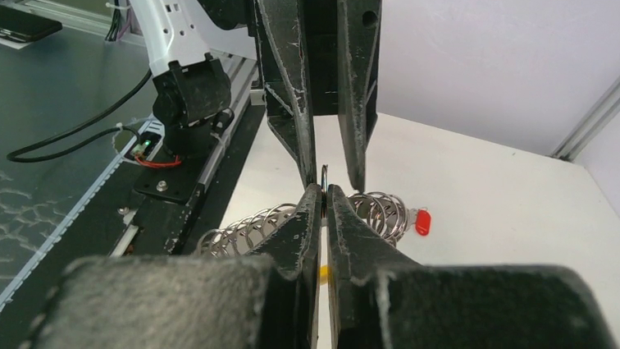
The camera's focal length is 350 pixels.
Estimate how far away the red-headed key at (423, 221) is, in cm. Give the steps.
Physical span ≈ 4.3 cm
Edge pixels: (422, 236), (424, 209)
Span in pixels = sqrt((424 - 422)^2 + (236 - 209)^2) = 27 px
Depth = focal length * physical span / span in pixels = 350 * 4.3 / 27 = 55.7 cm
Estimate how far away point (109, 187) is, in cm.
44.5
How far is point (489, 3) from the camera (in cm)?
64.7
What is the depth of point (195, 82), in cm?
42.5
